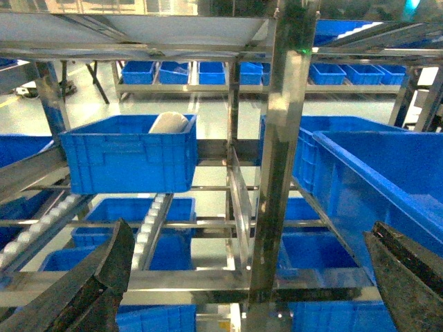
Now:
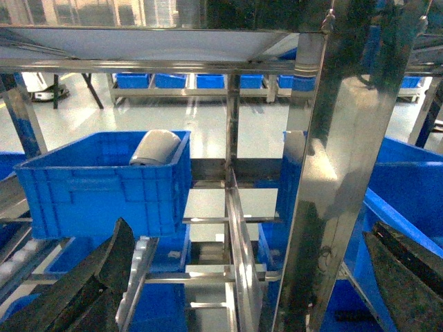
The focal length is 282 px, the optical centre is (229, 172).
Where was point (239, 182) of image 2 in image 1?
[239, 159]
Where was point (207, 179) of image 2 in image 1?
[210, 158]
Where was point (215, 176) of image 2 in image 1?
[218, 155]
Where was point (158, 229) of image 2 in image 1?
[173, 186]
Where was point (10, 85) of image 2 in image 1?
[44, 72]
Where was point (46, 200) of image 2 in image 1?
[83, 161]
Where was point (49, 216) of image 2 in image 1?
[85, 175]
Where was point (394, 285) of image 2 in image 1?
on the gripper
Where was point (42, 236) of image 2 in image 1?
[79, 191]
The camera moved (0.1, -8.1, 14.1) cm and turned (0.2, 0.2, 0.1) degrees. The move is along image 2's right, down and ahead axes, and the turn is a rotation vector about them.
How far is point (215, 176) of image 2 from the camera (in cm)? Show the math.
Match in image 1: (218, 155)
Lens distortion: small
With the camera's turn undone = (218, 155) rotated by (-0.2, -0.2, -0.1) degrees = (217, 156)
Disparity in y = 156 - 176 = -20 px
Pixels from centre = 156 - 172 = -16 px
Depth = (focal length × move down - pixels from centre × move ahead) / disparity = (282 × (-8.1) - (-16) × 14.1) / (-20) = (-2284.2 - (-225.6)) / (-20) = -2058.6 / (-20) = 102.9 cm
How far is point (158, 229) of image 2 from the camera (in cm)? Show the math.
Match in image 1: (173, 186)
Lens distortion: small
With the camera's turn undone = (173, 186) rotated by (-0.2, -0.2, -0.1) degrees = (172, 187)
Disparity in y = 187 - 229 = -42 px
Pixels from centre = 187 - 172 = 15 px
Depth = (focal length × move down - pixels from centre × move ahead) / disparity = (282 × (-8.1) - 15 × 14.1) / (-42) = (-2284.2 - 211.5) / (-42) = -2495.7 / (-42) = 59.4 cm
